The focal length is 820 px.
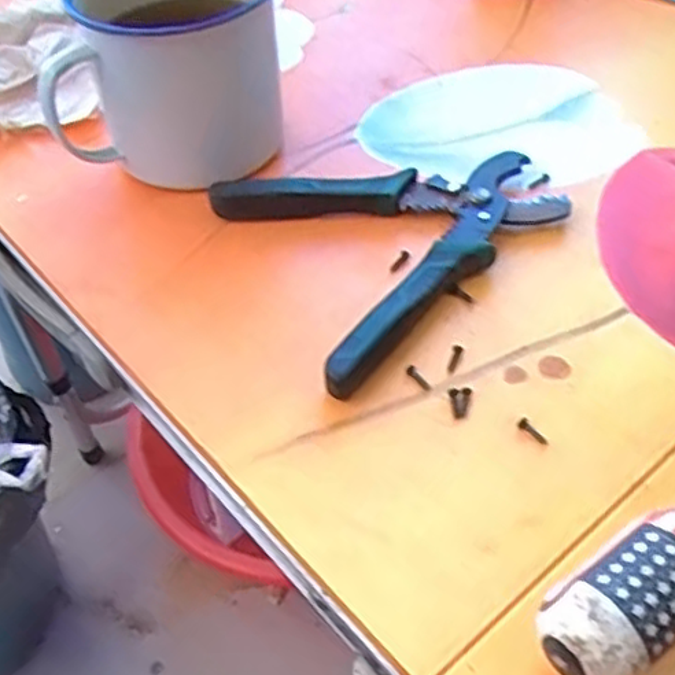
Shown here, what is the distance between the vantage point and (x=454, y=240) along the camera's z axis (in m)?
0.388

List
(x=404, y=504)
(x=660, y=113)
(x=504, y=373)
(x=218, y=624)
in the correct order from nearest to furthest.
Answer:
(x=404, y=504), (x=504, y=373), (x=660, y=113), (x=218, y=624)

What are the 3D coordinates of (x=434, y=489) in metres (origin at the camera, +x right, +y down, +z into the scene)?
(0.037, 0.057, 0.316)

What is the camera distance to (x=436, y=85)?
1.615ft

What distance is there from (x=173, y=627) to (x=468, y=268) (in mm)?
614

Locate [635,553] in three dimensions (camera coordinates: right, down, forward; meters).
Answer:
(0.093, 0.067, 0.262)

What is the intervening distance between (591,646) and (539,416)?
108 mm

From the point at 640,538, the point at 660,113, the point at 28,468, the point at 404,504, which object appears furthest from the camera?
the point at 28,468

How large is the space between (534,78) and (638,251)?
0.153m

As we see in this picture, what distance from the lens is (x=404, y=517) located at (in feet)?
1.014

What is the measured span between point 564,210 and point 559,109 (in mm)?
98

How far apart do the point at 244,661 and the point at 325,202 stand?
1.857 feet

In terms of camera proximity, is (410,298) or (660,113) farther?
(660,113)

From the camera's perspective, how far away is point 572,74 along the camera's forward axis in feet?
1.624

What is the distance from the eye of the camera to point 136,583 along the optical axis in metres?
0.866

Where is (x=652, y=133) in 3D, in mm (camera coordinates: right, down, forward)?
(172, -112, 454)

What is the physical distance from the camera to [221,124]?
0.409 meters

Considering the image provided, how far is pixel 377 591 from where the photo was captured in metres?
0.293

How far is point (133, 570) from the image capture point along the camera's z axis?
0.875m

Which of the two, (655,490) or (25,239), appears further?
(25,239)

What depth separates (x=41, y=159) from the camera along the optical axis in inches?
18.32

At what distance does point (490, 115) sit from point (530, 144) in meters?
0.034

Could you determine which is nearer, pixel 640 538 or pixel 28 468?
pixel 640 538
